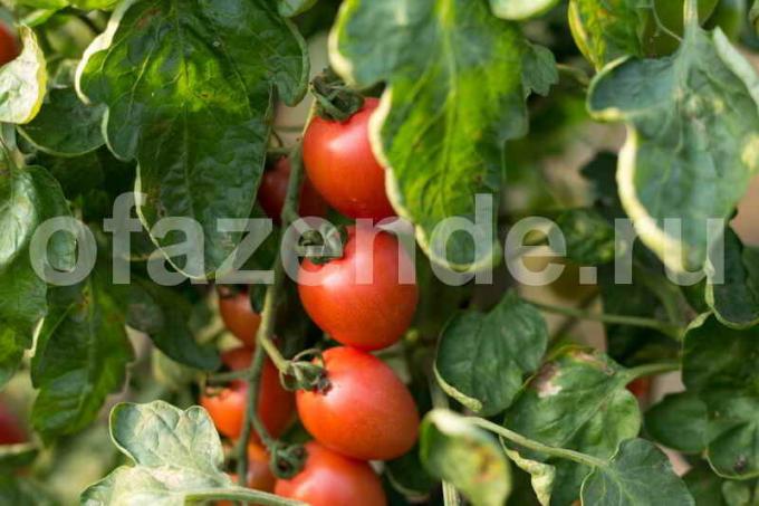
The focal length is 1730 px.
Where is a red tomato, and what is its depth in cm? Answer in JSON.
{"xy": [362, 298], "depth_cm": 57.1}
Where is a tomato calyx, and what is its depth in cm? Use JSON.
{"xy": [335, 97], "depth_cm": 55.3}
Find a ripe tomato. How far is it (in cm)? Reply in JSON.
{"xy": [361, 408], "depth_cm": 57.7}
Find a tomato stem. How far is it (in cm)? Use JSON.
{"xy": [538, 445], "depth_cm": 55.2}
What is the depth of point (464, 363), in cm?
59.9
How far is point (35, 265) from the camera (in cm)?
55.4
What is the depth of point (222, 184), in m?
0.549
